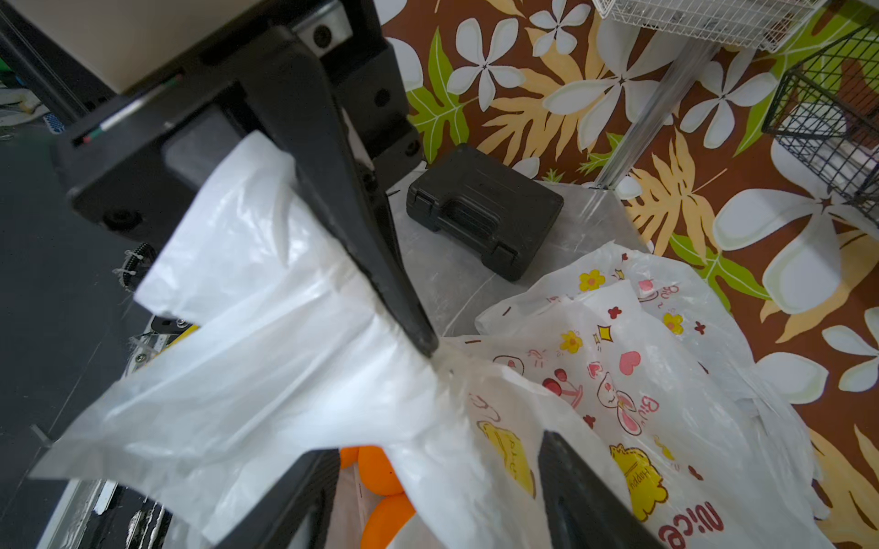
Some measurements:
Relative to the plastic bag seen at column 300, row 372, the black case seen at column 474, row 199 is on the right in the image.
In order to be centred horizontally, the basket seen at column 749, row 24 would have to be shifted to the left.
the depth move for the plastic bag seen at column 300, row 372 to reach the basket seen at column 749, row 24, relative to the camera, is farther
the plastic bag seen at column 300, row 372 is the destination; in depth from the camera, the black case seen at column 474, row 199 goes closer
Sliding the plastic bag seen at column 300, row 372 over to the basket seen at column 749, row 24 would move it in the image in this vertical direction: up.
For the black case seen at column 474, row 199 versus the basket seen at column 749, row 24 in the camera frame, the vertical direction is down.
